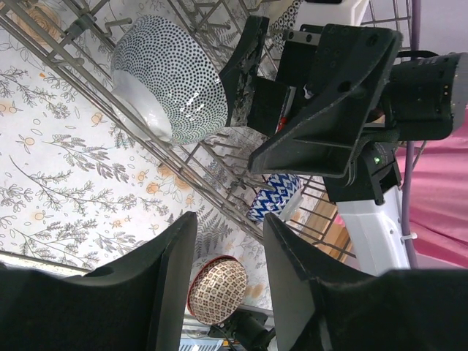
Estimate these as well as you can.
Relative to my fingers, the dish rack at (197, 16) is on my left.
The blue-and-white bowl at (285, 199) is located 0.31 m from the end effector's fingertips.
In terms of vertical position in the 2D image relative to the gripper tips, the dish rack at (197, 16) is further up.
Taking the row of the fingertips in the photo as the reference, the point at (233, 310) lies below it.
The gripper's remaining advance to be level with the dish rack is 0.35 m.
